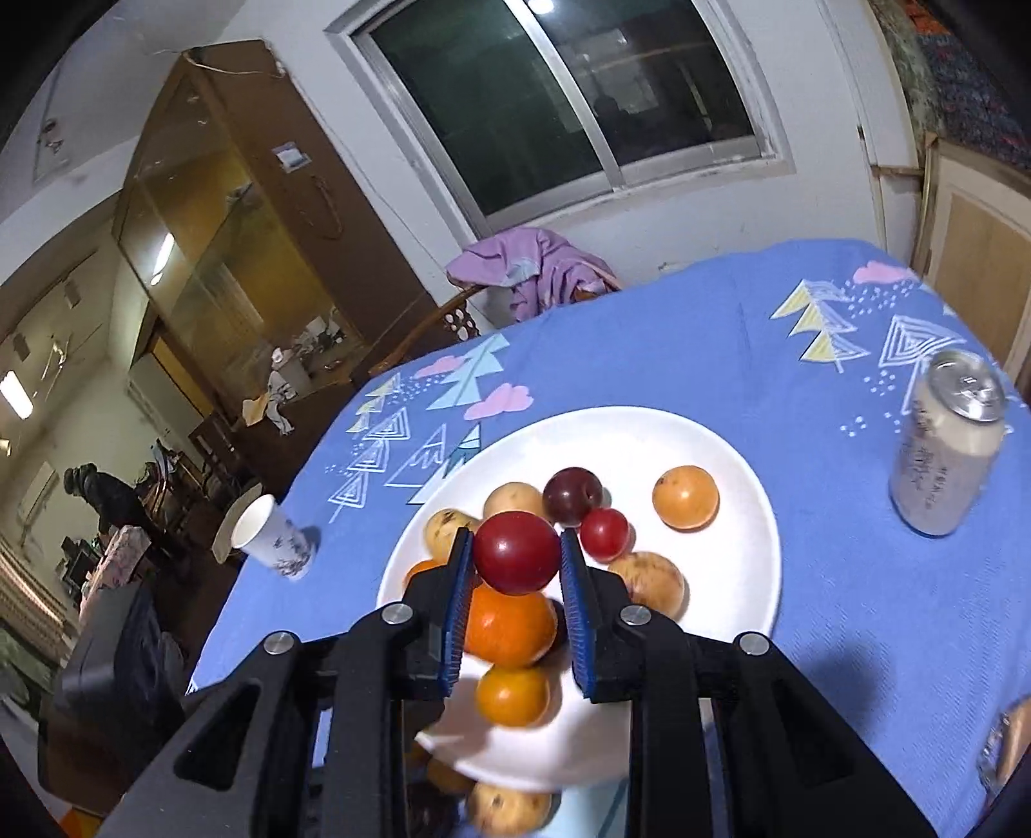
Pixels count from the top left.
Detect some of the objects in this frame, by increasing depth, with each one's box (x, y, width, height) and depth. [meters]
1. orange fruit: [475, 665, 75, 62], 0.164 m
2. orange fruit: [465, 583, 92, 85], 0.165 m
3. brown potato: [607, 551, 79, 68], 0.175 m
4. white plate: [378, 407, 403, 384], 0.186 m
5. orange fruit: [652, 465, 68, 66], 0.210 m
6. red cherry tomato: [579, 508, 51, 55], 0.222 m
7. brown potato: [424, 508, 57, 53], 0.224 m
8. brown potato: [483, 482, 65, 38], 0.262 m
9. white paper cup: [231, 494, 84, 87], 0.340 m
10. purple cloth: [446, 227, 167, 95], 0.966 m
11. wooden chair: [369, 275, 252, 103], 1.173 m
12. wooden chair: [189, 412, 60, 84], 1.541 m

